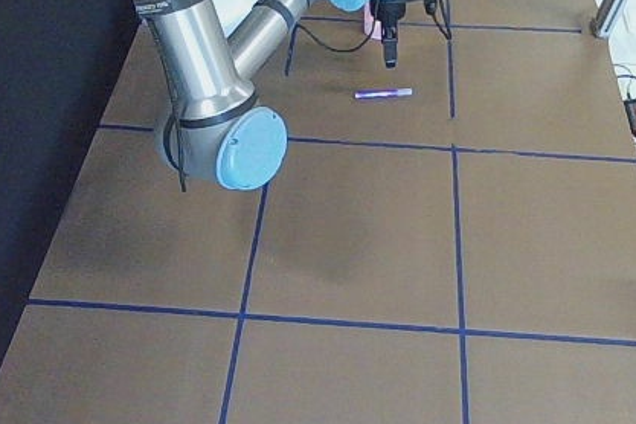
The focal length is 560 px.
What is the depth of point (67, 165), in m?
1.34
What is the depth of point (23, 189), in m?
1.17
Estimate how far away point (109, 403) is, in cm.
93.9
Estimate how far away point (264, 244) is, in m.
1.10
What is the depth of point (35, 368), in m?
0.97
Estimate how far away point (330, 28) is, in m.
1.46
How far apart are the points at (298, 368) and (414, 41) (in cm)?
84.2
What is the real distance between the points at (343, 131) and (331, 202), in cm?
18.4
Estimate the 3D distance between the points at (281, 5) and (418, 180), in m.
0.46
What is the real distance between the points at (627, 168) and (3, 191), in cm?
127.5
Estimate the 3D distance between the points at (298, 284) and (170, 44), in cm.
53.9
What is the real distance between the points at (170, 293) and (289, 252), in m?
0.23
